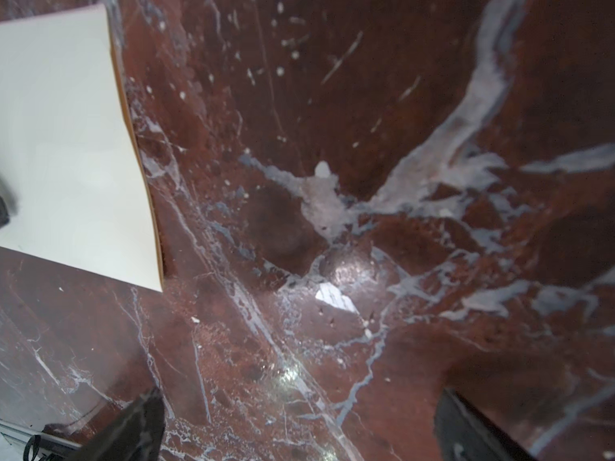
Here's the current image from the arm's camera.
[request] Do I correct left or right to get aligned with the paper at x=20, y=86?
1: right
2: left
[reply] 2
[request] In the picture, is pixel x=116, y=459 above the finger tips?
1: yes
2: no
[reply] 2
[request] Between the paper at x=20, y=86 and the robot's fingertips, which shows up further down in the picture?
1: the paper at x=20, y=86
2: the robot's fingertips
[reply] 2
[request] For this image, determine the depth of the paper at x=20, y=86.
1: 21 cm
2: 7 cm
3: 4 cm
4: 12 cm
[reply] 4
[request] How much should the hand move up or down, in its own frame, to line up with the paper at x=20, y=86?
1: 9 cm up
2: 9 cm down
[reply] 1
